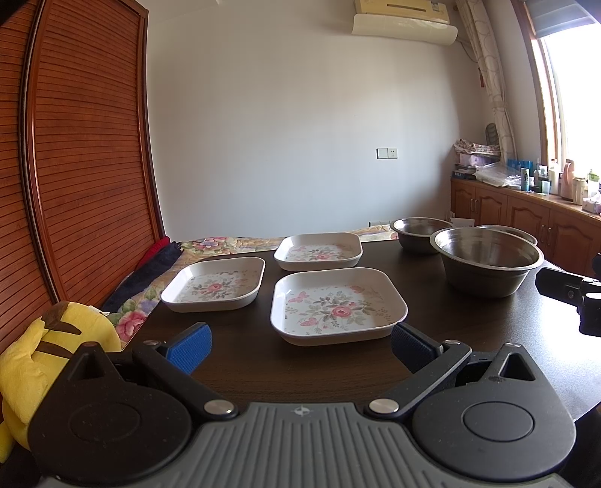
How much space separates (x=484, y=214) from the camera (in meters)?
1.691

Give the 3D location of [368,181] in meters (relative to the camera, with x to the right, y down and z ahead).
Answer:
(0.510, -0.641, 2.130)

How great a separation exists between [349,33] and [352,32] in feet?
0.198

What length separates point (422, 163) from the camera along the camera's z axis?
2065 millimetres

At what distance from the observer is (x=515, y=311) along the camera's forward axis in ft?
0.926

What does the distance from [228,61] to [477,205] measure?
87.66 inches

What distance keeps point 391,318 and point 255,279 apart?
226mm

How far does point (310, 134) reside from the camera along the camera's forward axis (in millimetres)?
1999

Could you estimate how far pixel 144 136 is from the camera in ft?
3.567

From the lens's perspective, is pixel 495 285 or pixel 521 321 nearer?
pixel 521 321

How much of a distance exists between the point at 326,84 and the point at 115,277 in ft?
6.366

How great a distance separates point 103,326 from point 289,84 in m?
2.049

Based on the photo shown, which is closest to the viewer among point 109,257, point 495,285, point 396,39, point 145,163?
point 495,285

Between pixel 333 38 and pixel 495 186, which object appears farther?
pixel 333 38

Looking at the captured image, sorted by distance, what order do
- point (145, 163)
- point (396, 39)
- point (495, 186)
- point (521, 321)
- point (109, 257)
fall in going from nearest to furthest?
point (521, 321) < point (109, 257) < point (145, 163) < point (495, 186) < point (396, 39)

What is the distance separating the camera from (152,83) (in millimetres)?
1772

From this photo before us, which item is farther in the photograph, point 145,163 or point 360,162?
point 360,162

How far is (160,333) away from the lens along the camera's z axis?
312 mm

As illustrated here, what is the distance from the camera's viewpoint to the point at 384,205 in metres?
2.196

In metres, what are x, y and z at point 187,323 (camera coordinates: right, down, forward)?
(-0.153, 0.080, 0.339)

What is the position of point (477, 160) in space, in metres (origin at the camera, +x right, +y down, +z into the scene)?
(1.347, -0.784, 1.771)

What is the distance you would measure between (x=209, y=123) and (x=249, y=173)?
0.547 m

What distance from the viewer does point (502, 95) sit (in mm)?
1450
